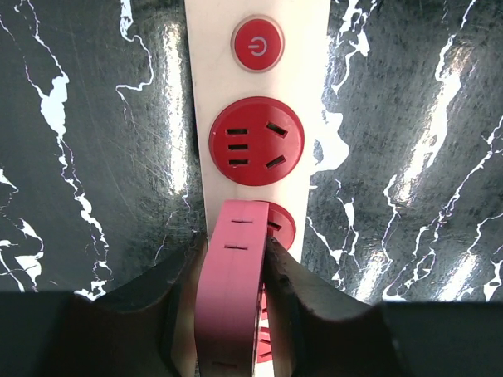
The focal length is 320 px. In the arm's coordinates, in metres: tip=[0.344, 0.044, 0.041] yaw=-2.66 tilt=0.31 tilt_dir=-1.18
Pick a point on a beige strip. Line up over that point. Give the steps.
Beige strip: at (304, 82)
Spot straight below the gripper: (234, 243)
Offset right in the picture ≈ 0.025 m
Offset up in the picture ≈ 0.071 m
Picture right, in the arm's axes = (cos(yaw), sin(yaw)) = (cos(-2.66), sin(-2.66)) = (-0.886, -0.463)
Picture up, in the arm's axes = (-sin(yaw), cos(yaw)) = (0.463, -0.886)
Move = offset right · picture right + offset up · picture up = 0.025 · (-0.886, -0.463) + 0.071 · (0.463, -0.886) = (0.011, -0.074) m
Goal = tip + move = (0.344, 0.044) + (0.011, -0.074) = (0.355, -0.030) m
Length of the move = √(0.011² + (-0.074)²) = 0.075 m
Lined up already (within 0.02 m)? 0.075 ≥ 0.02, so no
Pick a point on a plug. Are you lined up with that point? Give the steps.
Plug: at (233, 281)
Spot straight below the gripper: (234, 243)
Offset right in the picture ≈ -0.001 m
Offset up in the picture ≈ 0.021 m (measured parallel to the ground, though from here the point appears below the landing spot)
Picture right, in the arm's axes = (cos(yaw), sin(yaw)) = (cos(-2.66), sin(-2.66)) = (-0.886, -0.463)
Picture up, in the arm's axes = (-sin(yaw), cos(yaw)) = (0.463, -0.886)
Move = offset right · picture right + offset up · picture up = -0.001 · (-0.886, -0.463) + 0.021 · (0.463, -0.886) = (0.011, -0.018) m
Goal = tip + move = (0.344, 0.044) + (0.011, -0.018) = (0.355, 0.026) m
Length of the move = √(0.011² + (-0.018)²) = 0.021 m
Lined up (within 0.02 m)? 0.021 ≥ 0.02, so no
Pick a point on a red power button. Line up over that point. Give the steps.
Red power button: at (257, 44)
Spot straight below the gripper: (234, 243)
Offset right in the picture ≈ 0.007 m
Offset up in the picture ≈ 0.083 m
Picture right, in the arm's axes = (cos(yaw), sin(yaw)) = (cos(-2.66), sin(-2.66)) = (-0.886, -0.463)
Picture up, in the arm's axes = (-sin(yaw), cos(yaw)) = (0.463, -0.886)
Move = offset right · picture right + offset up · picture up = 0.007 · (-0.886, -0.463) + 0.083 · (0.463, -0.886) = (0.032, -0.077) m
Goal = tip + move = (0.344, 0.044) + (0.032, -0.077) = (0.376, -0.033) m
Length of the move = √(0.032² + (-0.077)²) = 0.083 m
Lined up already (within 0.02 m)? 0.083 ≥ 0.02, so no
